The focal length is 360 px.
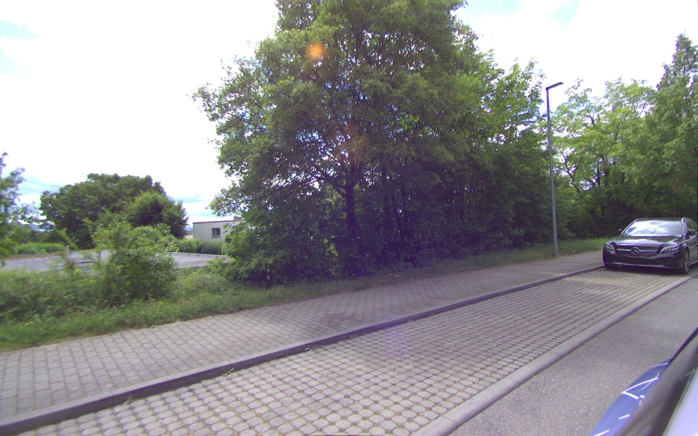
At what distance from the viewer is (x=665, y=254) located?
932 centimetres

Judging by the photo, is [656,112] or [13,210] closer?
[13,210]

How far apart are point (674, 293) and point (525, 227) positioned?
8.57 metres

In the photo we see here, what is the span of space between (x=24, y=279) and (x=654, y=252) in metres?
13.6

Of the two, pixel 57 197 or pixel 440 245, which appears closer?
pixel 440 245

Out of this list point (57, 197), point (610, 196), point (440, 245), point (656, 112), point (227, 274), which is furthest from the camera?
point (57, 197)

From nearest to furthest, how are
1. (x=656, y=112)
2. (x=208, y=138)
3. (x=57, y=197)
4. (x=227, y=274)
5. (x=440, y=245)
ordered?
1. (x=227, y=274)
2. (x=208, y=138)
3. (x=440, y=245)
4. (x=656, y=112)
5. (x=57, y=197)

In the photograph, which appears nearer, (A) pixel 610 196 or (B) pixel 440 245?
(B) pixel 440 245

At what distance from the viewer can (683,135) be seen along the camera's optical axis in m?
15.4

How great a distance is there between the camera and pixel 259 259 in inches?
301

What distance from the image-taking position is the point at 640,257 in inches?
379

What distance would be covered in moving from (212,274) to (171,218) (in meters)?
38.2

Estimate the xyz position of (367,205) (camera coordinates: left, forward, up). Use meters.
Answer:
(-0.65, 9.95, 0.21)

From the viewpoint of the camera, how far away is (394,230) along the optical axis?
10.9 meters

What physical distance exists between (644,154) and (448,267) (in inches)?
537

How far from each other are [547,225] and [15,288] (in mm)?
18180

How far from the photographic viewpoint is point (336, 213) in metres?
11.2

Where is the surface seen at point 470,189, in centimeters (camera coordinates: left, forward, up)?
(-476, 1359, 89)

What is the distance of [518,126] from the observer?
54.7 feet

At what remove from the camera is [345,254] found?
29.5ft

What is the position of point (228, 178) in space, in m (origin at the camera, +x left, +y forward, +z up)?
(2.52, 7.81, 0.73)

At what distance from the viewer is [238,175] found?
27.9ft

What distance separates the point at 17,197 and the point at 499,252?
513 inches
